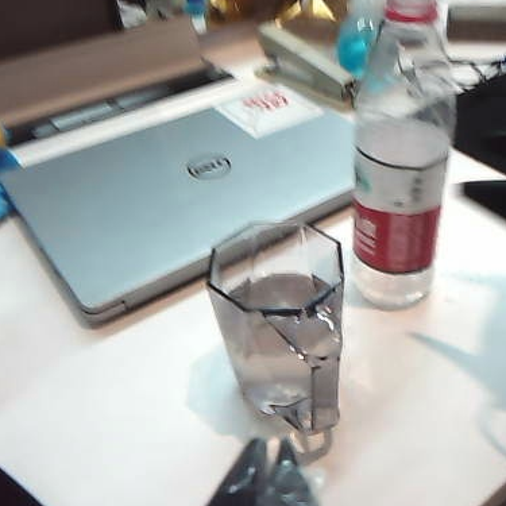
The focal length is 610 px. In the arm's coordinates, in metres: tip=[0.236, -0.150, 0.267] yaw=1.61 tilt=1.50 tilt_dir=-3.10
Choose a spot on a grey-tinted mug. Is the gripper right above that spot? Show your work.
Grey-tinted mug: pixel (281, 324)
Going straight down, the gripper lands: below the image
Error right in the image ≈ -0.024 m
Error up in the image ≈ 0.176 m
Image right, in the arm's axes = (cos(yaw), sin(yaw)) = (cos(1.61), sin(1.61)) = (-0.039, 0.999)
Image up, in the arm's axes = (-sin(yaw), cos(yaw)) = (-0.999, -0.039)
Move = error right * image right + error up * image up = -0.024 * (-0.039, 0.999) + 0.176 * (-0.999, -0.039) = (-0.175, -0.031) m
Target = tip + move = (0.236, -0.150) + (-0.175, -0.031) = (0.061, -0.181) m
Length of the move = sqrt((-0.175)^2 + (-0.031)^2) = 0.178 m
Lined up (within 0.02 m)? 0.178 >= 0.02, so no
